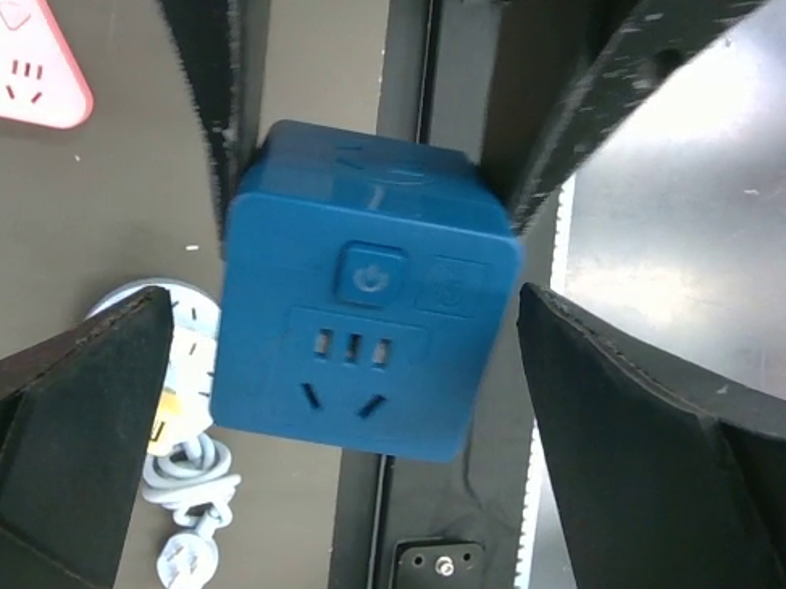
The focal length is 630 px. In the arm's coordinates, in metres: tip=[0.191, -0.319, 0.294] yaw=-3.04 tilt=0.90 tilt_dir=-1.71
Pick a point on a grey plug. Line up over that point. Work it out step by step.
Grey plug: at (188, 560)
Going straight down, the gripper lands at: (343, 301)
Gap right in the picture ≈ -0.029 m
Gap up in the picture ≈ -0.201 m
Picture right, in the arm's axes = (cos(yaw), sin(yaw)) = (cos(-3.04), sin(-3.04)) = (-0.995, -0.101)
Picture up, in the arm's axes = (-sin(yaw), cos(yaw)) = (0.101, -0.995)
Move = gap right × picture right + gap up × picture up = -0.029 × (-0.995, -0.101) + (-0.201) × (0.101, -0.995) = (0.009, 0.203) m
Target = tip + move = (0.191, -0.319) + (0.009, 0.203) = (0.200, -0.116) m
Length of the move = √(0.009² + 0.203²) = 0.203 m
Lined up before moving (within 0.02 m)? 0.203 ≥ 0.02, so no
